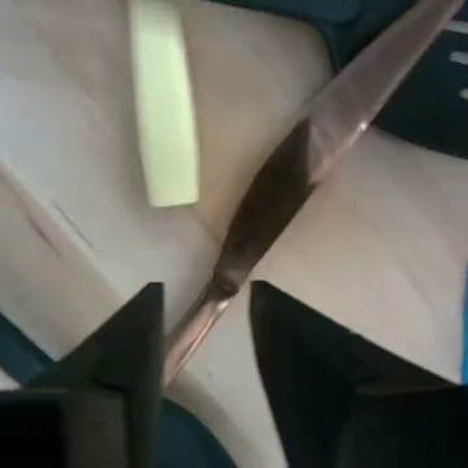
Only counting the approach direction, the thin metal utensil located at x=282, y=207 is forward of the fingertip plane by 4.2 cm.
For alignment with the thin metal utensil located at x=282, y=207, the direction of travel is right.
